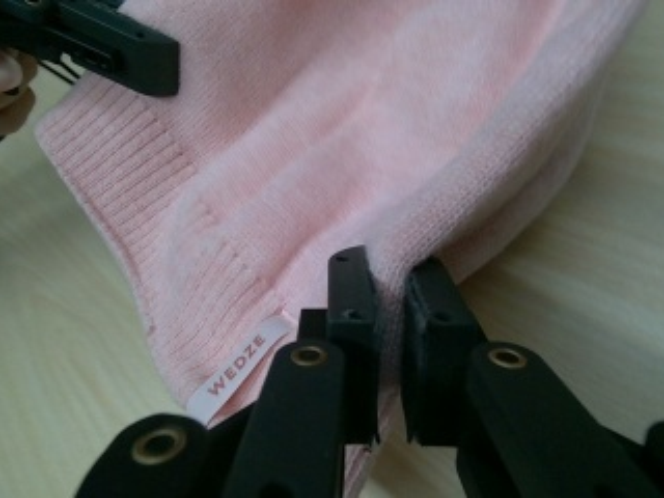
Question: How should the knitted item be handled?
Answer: Grip it gently and avoid pulling hard, so the knit doesn't stretch or snag.

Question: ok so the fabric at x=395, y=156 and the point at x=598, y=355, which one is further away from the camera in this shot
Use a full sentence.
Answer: From the camera's viewpoint, the farther of the fabric at x=395, y=156 and the point at x=598, y=355 is the fabric at x=395, y=156.

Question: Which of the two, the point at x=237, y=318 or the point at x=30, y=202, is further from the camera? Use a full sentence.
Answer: Between the point at x=30, y=202 and the point at x=237, y=318, the one that lies farther from the camera is the point at x=30, y=202.

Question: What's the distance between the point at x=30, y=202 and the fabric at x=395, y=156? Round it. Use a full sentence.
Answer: In the real scene, the point at x=30, y=202 and the fabric at x=395, y=156 are separated by 26 cm, point to point.

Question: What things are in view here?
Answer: Pink knitwear, tag, black grippers, pale surface, fingertips

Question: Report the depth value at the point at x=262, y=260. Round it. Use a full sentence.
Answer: From where the picture was taken, the point at x=262, y=260 is about 15 cm away.

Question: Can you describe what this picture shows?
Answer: A black gripper pinches a pink knitted item lying on a pale wood-look surface, with part of another black gripper at the upper left.

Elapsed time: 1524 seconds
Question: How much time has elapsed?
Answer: 1524 seconds have elapsed.

